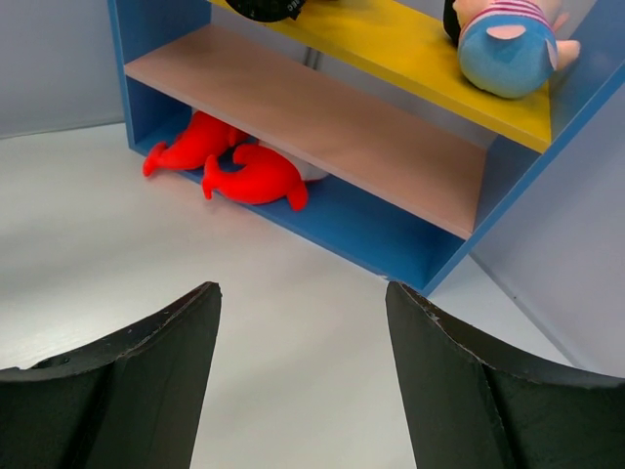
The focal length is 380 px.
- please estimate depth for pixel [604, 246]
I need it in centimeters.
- around 49.0 cm
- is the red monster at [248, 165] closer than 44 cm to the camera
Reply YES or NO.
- NO
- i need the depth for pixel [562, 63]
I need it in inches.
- around 14.8 in
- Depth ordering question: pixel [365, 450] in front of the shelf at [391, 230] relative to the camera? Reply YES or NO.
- YES
